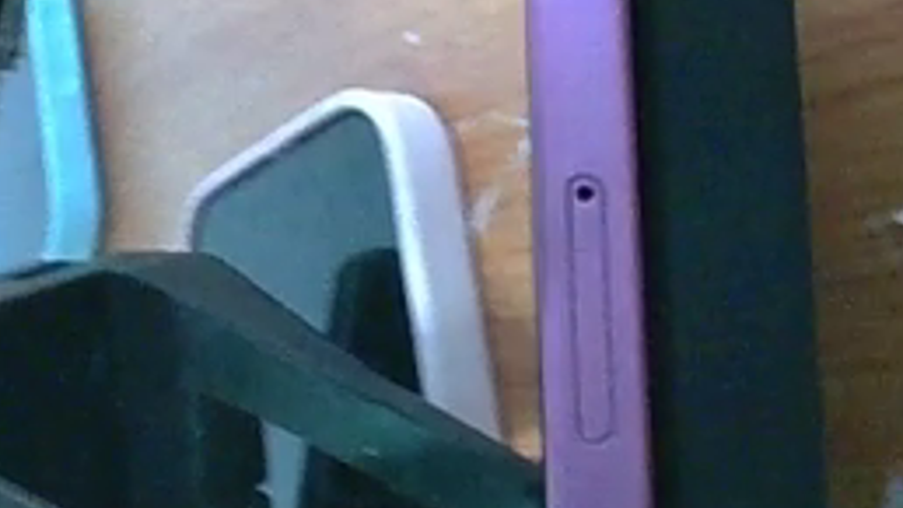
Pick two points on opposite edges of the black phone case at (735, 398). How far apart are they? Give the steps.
Physical span ≈ 1.2 cm
Opposite edges: (653, 403), (817, 394)
Span in pixels = sqrt((817 - 653)^2 + (403 - 394)^2) = 164 px
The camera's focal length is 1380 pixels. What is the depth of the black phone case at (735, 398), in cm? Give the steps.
Distance = focal length * physical span / span in pixels = 1380 * 1.2 / 164 = 10.1 cm
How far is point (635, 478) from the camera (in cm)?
9.7
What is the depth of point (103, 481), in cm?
20.5
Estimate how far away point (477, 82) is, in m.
0.204
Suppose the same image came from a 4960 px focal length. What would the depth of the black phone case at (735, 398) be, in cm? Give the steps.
Distance = focal length * physical span / span in pixels = 4960 * 1.2 / 164 = 36.3 cm
